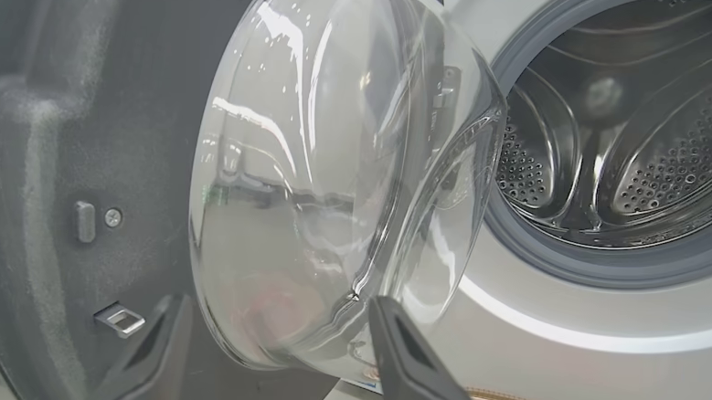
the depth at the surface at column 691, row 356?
The surface at column 691, row 356 sits about 20.3 inches away.
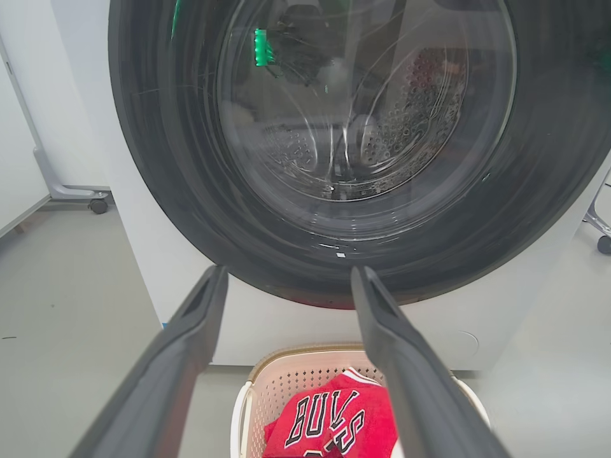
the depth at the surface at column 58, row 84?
The surface at column 58, row 84 sits about 30.9 inches away.
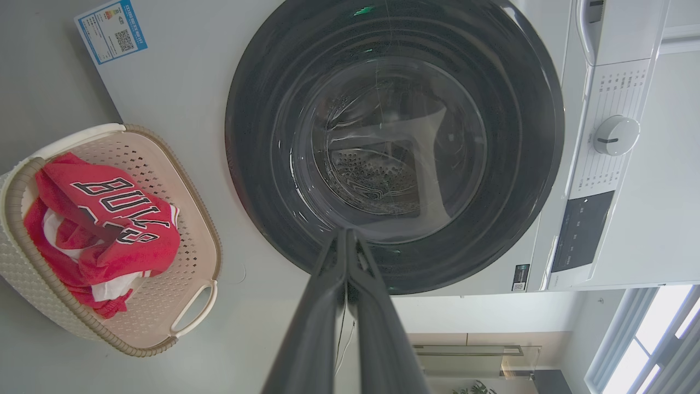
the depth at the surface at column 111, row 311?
The surface at column 111, row 311 sits about 13.7 inches away.
